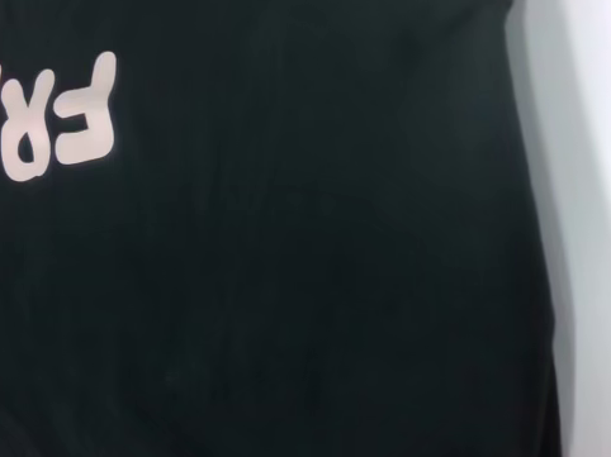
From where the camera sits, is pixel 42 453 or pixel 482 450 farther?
pixel 42 453

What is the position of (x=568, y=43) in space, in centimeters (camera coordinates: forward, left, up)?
(22.1, -7.5, 5.3)

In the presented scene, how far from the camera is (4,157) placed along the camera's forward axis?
13.65 inches

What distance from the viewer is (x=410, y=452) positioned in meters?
0.225

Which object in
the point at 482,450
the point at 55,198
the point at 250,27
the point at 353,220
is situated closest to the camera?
the point at 482,450

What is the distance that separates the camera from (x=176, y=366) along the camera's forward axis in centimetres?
27.7

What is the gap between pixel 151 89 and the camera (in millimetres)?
305

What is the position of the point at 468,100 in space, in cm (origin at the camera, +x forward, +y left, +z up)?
(23.0, -4.9, 3.8)

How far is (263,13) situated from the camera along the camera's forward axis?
0.279 meters

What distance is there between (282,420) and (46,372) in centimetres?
11.5

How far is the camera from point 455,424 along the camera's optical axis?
0.219 m

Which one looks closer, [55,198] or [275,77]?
[275,77]

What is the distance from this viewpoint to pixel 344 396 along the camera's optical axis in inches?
9.40

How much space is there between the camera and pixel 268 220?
0.264 metres

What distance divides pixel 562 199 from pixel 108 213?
6.93 inches

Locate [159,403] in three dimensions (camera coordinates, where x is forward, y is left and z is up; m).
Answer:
(0.278, 0.053, -0.063)

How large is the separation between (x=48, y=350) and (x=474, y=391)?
0.587ft

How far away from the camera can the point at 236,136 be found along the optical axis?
277mm

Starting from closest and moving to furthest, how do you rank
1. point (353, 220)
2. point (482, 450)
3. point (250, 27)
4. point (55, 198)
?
point (482, 450) → point (353, 220) → point (250, 27) → point (55, 198)

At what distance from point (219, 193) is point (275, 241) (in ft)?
0.104

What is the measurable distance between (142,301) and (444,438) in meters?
0.127

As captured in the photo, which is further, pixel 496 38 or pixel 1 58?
pixel 1 58

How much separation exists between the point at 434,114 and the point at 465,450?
0.099 m
